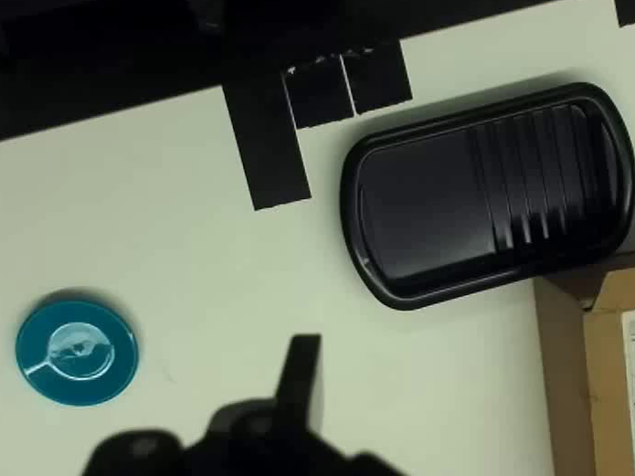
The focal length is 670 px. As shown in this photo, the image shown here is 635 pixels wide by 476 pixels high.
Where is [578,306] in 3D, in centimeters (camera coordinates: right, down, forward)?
(20.3, 5.3, 50.4)

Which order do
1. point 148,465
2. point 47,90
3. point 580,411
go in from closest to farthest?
point 148,465 → point 580,411 → point 47,90

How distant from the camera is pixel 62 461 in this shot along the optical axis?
61.3 cm

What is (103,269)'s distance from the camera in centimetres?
58.2

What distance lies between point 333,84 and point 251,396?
0.287 meters

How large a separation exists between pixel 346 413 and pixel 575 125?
331 millimetres

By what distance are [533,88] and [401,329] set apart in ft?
0.794

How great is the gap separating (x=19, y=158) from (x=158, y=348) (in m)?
0.192

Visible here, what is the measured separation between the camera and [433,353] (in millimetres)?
615

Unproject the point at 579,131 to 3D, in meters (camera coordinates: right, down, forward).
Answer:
(0.227, -0.093, 0.569)

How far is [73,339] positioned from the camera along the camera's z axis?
0.586 meters

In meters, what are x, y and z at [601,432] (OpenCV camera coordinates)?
(0.228, 0.156, 0.514)

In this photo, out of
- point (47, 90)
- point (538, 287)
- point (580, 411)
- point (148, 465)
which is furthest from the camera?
point (47, 90)

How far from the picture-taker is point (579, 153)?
0.573m

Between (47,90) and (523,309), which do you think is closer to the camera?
(523,309)

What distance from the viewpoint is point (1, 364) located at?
592mm

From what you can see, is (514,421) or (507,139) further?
(514,421)

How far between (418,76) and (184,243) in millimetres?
243

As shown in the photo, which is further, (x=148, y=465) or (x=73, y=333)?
(x=73, y=333)

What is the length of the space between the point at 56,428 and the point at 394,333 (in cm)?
31.2

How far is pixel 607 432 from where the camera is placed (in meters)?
0.514

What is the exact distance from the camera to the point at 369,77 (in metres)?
0.566

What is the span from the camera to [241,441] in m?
0.112
